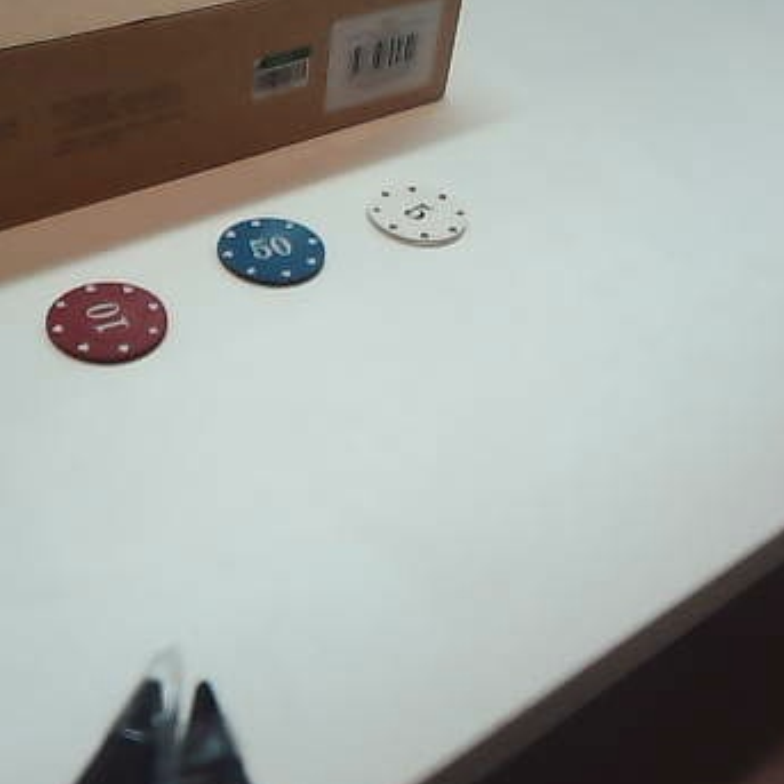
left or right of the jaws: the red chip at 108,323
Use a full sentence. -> With the gripper as reference, the red chip at 108,323 sits to the left.
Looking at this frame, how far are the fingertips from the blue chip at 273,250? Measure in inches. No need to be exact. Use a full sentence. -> From the end effector fingertips to the blue chip at 273,250 it is 11 inches.
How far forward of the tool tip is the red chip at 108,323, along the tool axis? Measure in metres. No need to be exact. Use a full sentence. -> Moving straight along its axis, the tool tip reaches the level of the red chip at 108,323 after 0.22 metres.
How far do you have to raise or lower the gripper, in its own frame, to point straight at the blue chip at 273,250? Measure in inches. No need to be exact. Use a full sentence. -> The gripper's vertical error to the blue chip at 273,250, expressed in its own frame, is 3 inches down.
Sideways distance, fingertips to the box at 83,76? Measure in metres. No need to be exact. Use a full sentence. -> The off-center distance of the box at 83,76 from the gripper centerline is 0.06 metres left.
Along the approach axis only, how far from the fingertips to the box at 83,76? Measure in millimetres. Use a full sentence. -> Along where the gripper points, the separation between its tips and the box at 83,76 is 287 millimetres.
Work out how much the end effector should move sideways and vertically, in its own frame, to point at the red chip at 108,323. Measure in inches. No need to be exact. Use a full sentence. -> The sideways and vertical offset from the gripper's axis to the red chip at 108,323 is 2 inches left and 3 inches down.
